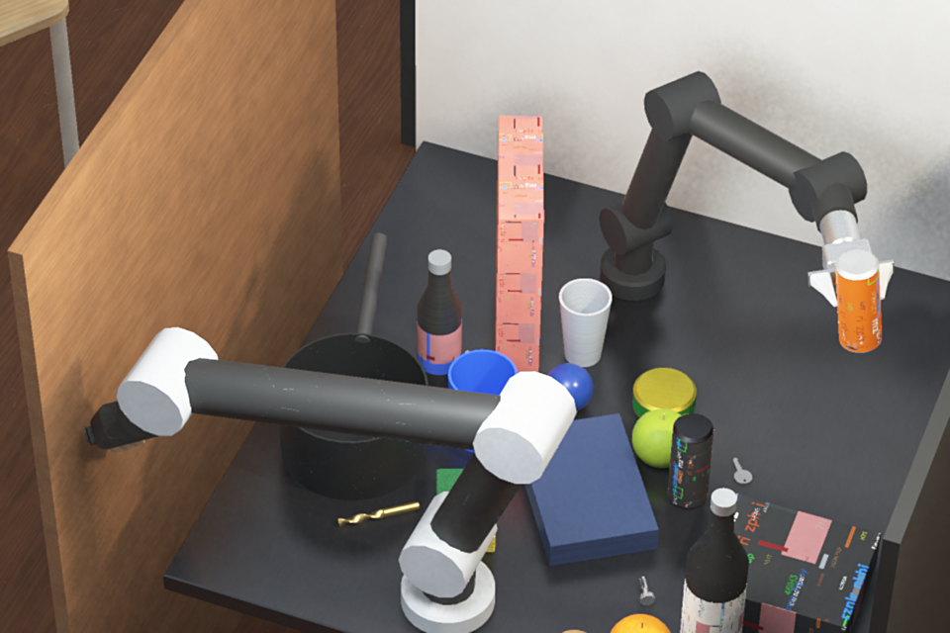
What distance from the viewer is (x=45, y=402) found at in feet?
13.02

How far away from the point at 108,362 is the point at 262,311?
572 millimetres

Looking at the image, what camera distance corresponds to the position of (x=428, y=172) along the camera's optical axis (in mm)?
4670

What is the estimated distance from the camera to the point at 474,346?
4420mm

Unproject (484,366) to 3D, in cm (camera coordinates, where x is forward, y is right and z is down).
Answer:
(428.8, 1.3, 6.7)

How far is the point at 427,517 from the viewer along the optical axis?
13.136 ft

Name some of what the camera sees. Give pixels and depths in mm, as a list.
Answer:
- box (593, 496): 4174 mm
- can (690, 460): 4143 mm

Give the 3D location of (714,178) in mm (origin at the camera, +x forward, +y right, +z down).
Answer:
(4555, 341, -196)

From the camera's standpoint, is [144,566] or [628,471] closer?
[628,471]

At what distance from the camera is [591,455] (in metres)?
4.22

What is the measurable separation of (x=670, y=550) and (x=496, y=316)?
42.3 centimetres

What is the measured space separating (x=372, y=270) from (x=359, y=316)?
2.96 inches

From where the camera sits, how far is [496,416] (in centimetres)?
376.7

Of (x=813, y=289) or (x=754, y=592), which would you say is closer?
(x=754, y=592)

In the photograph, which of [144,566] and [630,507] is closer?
[630,507]

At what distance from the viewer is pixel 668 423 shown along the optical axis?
4.22 meters

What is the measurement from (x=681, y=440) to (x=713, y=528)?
29.4 centimetres

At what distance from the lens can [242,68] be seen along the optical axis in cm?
432.9
